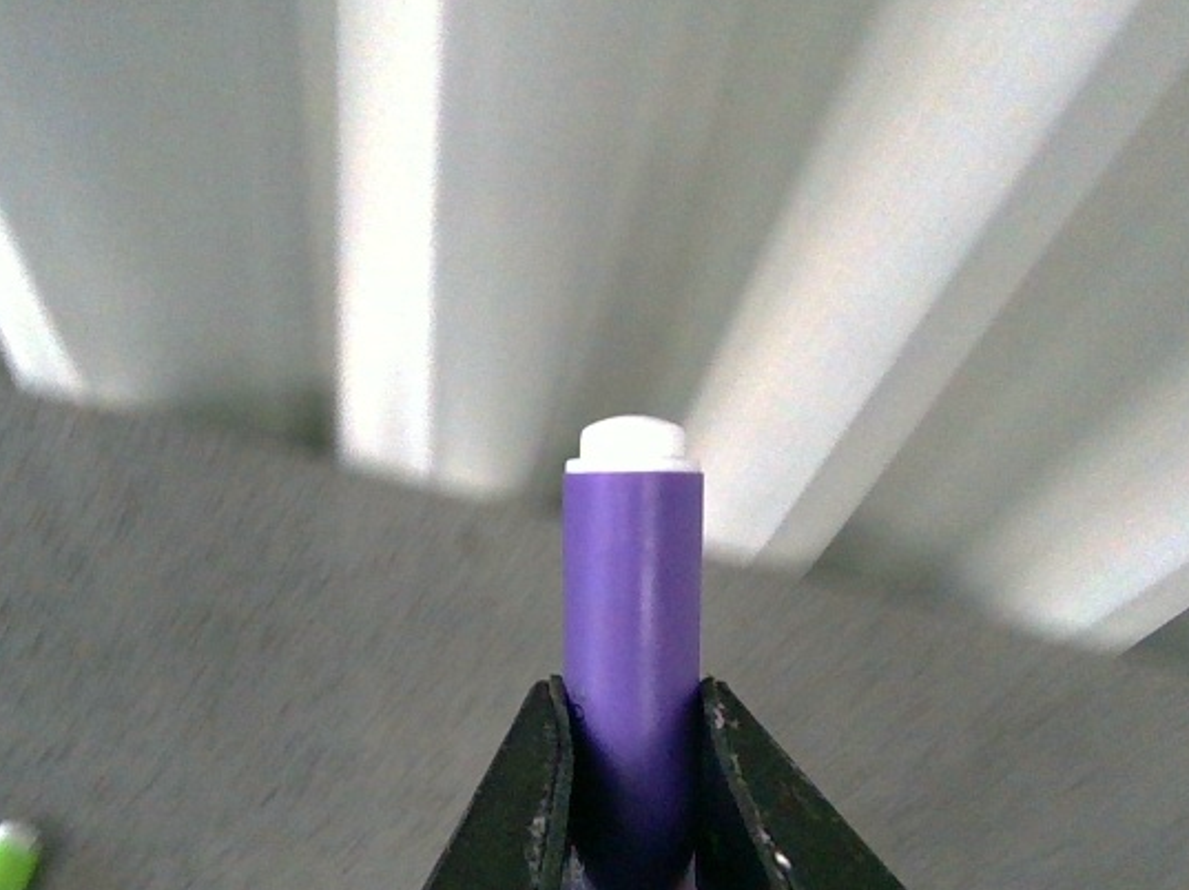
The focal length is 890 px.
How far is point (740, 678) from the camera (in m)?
0.361
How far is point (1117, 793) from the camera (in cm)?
36.3
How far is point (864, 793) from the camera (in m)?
0.339
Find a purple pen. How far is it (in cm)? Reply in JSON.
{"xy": [634, 494], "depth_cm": 9.0}
